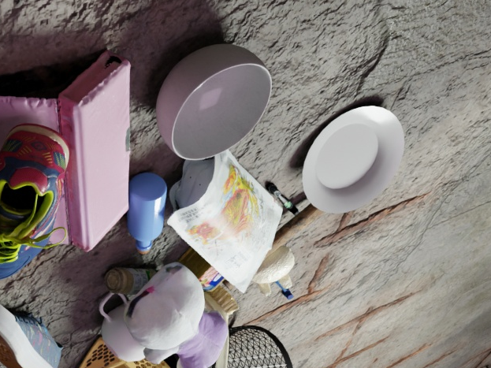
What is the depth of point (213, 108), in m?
0.77
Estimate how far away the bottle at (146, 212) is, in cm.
94.4
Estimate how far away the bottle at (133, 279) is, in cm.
106.8
